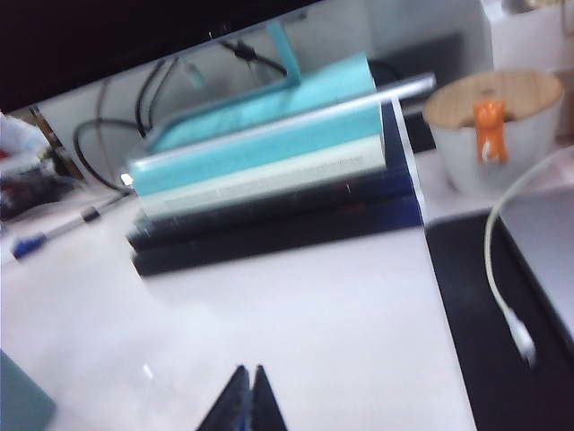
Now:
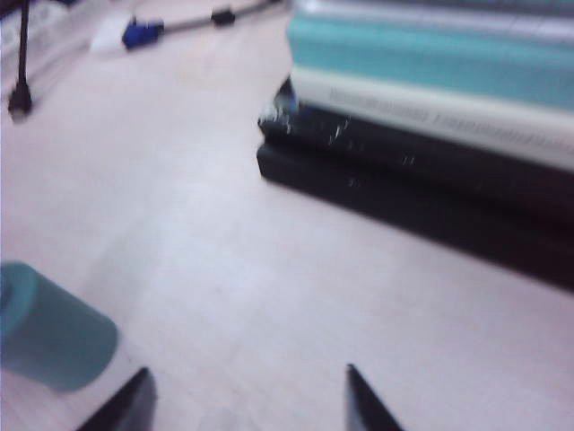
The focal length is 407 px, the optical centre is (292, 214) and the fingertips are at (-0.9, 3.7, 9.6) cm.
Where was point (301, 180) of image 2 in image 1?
[166, 263]
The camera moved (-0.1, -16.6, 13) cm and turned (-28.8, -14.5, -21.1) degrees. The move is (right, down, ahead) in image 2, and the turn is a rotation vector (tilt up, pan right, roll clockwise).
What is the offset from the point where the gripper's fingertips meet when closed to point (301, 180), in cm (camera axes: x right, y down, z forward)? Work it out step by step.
Same point in image 1: (166, 263)
Lens distortion: small
Without the rotation = (166, 263) rotated by (28.8, 14.5, 21.1) degrees = (296, 23)
Parallax in y = 23 - 180 = -157 px
Pixels from centre = 23 - 214 = -191 px
Depth = (focal length * move down - pixels from centre * move ahead) / parallax = (407 * (-16.6) - (-191) * 13) / (-157) = (-6756.2 - (-2483)) / (-157) = -4273.2 / (-157) = 27.2 cm
Right of the camera = (x - centre x) * depth / focal length = (301 - 292) * 27.2 / 407 = 0.6 cm
Down from the camera = (y - centre y) * depth / focal length = (180 - 214) * 27.2 / 407 = -2.3 cm
Offset = (right, down, depth) - fingertips = (0.6, -2.3, 27.2) - (-0.9, 3.7, 9.6) = (1.5, -6.0, 17.6) cm
Between the fingers? no
